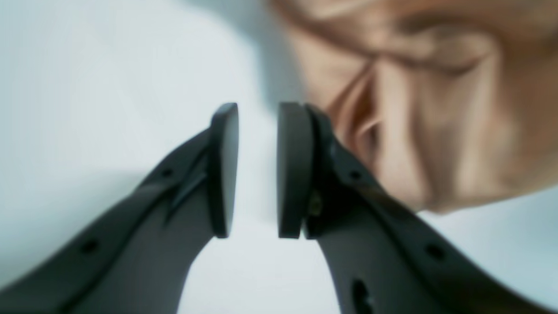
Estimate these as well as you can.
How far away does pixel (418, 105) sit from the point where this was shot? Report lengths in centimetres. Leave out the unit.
16.8
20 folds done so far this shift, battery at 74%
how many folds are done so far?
20 folds are done so far.
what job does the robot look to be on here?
Handling or folding fabric, it seems
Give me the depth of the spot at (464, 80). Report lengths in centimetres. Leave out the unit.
16.3
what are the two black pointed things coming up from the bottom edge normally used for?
They're gripper fingers, used to pinch and pick things up.
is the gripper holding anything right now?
No, there's nothing between the fingers.
